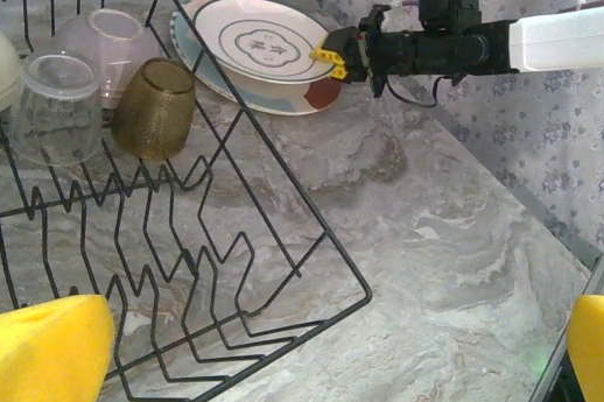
**Question:** How far to the side of the end effector does the amber cup lie? Measure in centimetres. Use a full sentence.
**Answer:** Seen from the wrist camera, the amber cup is offset from the fingertips by 16.8 cm to the left.

**Question:** How much farther forward along the gripper's pointing direction is the amber cup than the fingertips? Measure in centimetres. Use a full sentence.
**Answer:** Along where the gripper points, the separation between its tips and the amber cup is 31.4 cm.

